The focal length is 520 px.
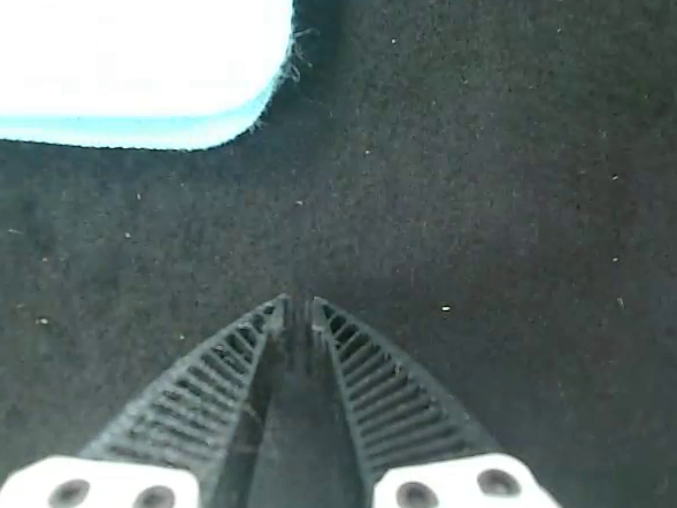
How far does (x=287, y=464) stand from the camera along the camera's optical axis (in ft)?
0.513

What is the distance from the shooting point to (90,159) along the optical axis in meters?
0.168

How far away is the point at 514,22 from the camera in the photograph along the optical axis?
0.161 metres

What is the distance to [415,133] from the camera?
0.524 ft

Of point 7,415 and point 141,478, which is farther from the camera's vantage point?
point 7,415

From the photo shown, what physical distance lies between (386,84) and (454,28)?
28mm

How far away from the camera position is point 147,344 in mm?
162

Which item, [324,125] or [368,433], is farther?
[324,125]

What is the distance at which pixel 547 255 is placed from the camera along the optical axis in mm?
158

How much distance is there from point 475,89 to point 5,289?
0.160m

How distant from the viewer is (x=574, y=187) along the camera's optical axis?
0.520 ft

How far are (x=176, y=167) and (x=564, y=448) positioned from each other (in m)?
0.148

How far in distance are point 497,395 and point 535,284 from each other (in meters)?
0.036

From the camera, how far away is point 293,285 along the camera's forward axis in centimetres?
16.2

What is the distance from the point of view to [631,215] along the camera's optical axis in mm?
158

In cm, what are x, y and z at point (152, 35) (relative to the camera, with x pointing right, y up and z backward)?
(-5.5, 6.5, -15.4)

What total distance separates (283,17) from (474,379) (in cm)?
12.3

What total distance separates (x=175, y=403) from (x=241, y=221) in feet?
0.254

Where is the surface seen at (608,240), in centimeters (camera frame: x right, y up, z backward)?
(8.3, 0.4, -15.8)

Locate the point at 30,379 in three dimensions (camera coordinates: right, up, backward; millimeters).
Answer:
(-95, -39, -163)

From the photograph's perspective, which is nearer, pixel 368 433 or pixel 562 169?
pixel 368 433
